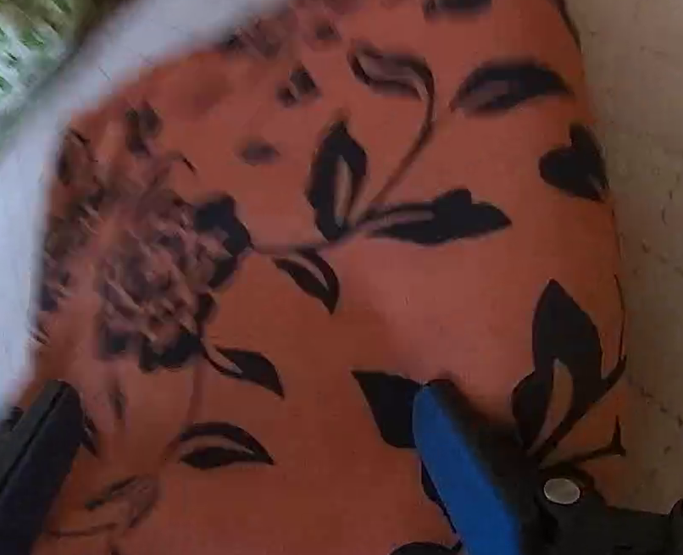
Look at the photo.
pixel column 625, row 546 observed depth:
0.068m
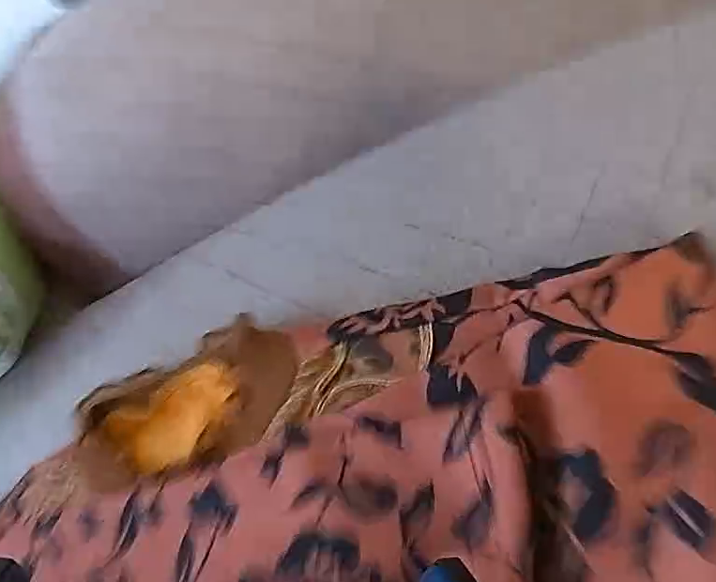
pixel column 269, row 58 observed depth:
0.395m
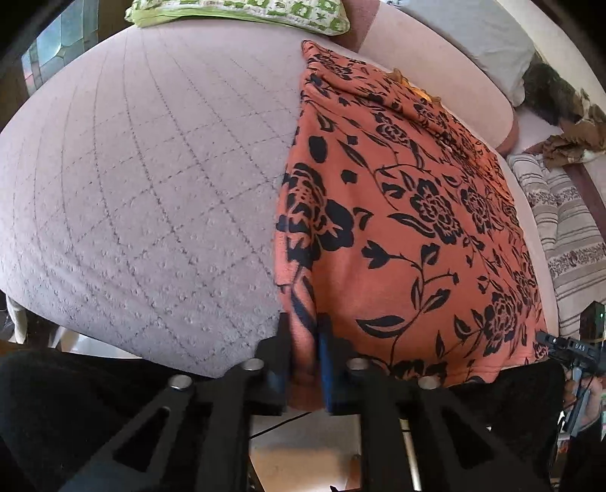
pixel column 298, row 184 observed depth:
0.151m
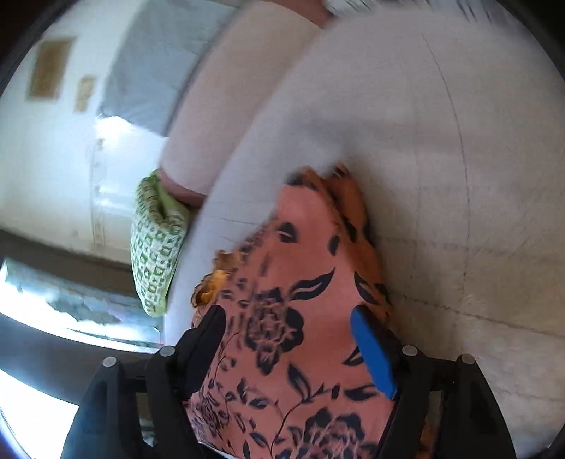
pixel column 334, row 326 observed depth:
0.125m
